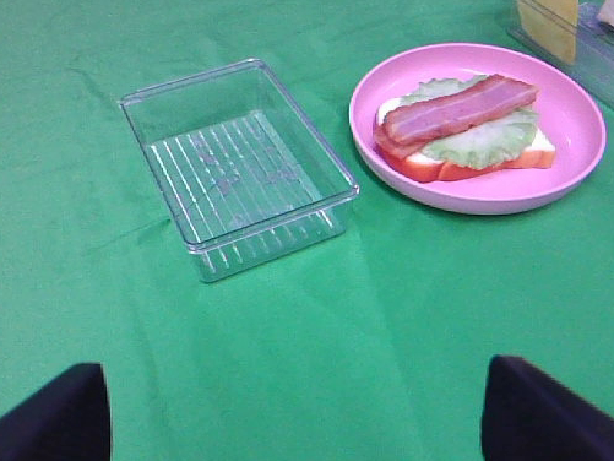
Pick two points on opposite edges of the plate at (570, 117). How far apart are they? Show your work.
True size ~ 20.8 cm
Edges: (351, 128), (604, 128)
Size in the image = 604 - 351 = 253 px
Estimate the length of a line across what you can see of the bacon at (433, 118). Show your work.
True size ~ 13.8 cm
Edges: (377, 142), (521, 82)
Size in the image = sqrt((521 - 377)**2 + (142 - 82)**2) = 156 px
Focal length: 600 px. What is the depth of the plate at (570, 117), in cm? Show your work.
Distance from the camera = focal length * true size / size in the image = 600 * 20.8 / 253 = 49.3 cm
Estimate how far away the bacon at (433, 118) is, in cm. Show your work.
Distance from the camera = focal length * true size / size in the image = 600 * 13.8 / 156 = 53.1 cm
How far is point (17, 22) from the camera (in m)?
0.685
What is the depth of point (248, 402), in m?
0.383
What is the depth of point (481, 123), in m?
0.510
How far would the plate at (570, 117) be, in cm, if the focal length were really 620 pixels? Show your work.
Distance from the camera = focal length * true size / size in the image = 620 * 20.8 / 253 = 51.0 cm
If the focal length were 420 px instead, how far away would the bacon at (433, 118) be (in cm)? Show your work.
Distance from the camera = focal length * true size / size in the image = 420 * 13.8 / 156 = 37.2 cm
